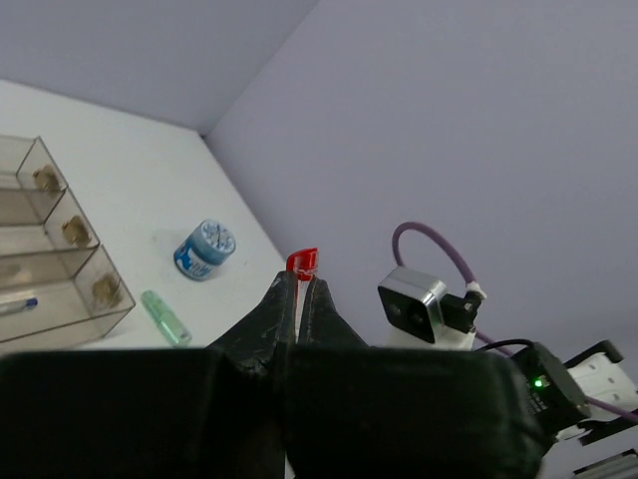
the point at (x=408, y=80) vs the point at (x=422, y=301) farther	The point at (x=408, y=80).
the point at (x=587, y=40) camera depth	59.8 centimeters.
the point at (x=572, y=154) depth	61.9 centimeters.
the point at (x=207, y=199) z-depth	76.2 centimeters.
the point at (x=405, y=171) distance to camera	74.5 centimeters.
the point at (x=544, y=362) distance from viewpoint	27.3 centimeters.
